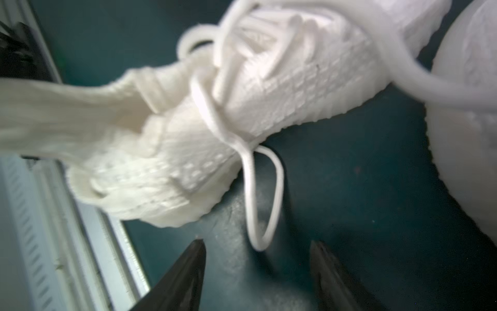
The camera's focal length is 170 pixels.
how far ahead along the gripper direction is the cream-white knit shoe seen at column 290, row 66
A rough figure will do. roughly 2 cm
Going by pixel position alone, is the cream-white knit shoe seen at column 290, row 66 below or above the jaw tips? above
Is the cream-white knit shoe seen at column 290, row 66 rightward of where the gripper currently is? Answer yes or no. yes
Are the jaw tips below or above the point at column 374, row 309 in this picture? above
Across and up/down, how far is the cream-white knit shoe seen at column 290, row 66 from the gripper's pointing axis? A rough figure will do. right 2 cm; up 9 cm
